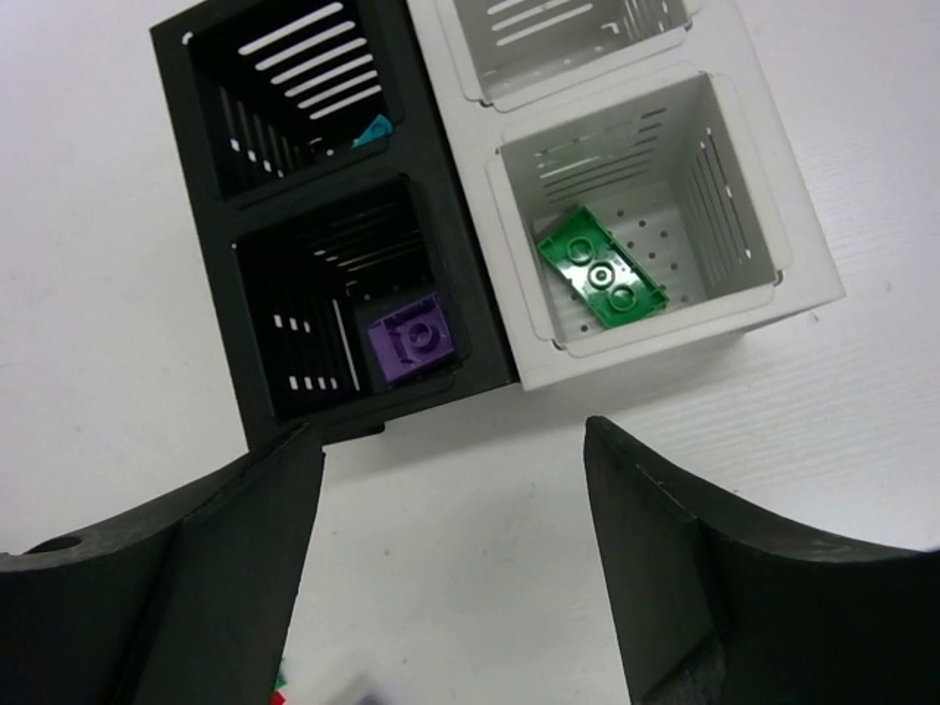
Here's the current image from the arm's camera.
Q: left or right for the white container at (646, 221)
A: Right.
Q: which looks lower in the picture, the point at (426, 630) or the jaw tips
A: The point at (426, 630).
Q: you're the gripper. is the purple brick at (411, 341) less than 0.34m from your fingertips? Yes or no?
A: Yes.
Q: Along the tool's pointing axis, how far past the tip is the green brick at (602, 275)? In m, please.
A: Roughly 0.137m.
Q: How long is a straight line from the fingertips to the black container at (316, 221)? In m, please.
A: Roughly 0.124m.
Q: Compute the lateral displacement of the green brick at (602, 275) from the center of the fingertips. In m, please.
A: Right 0.071m.
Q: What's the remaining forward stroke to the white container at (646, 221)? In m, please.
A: Roughly 0.162m.
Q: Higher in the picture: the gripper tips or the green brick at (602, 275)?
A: The green brick at (602, 275).
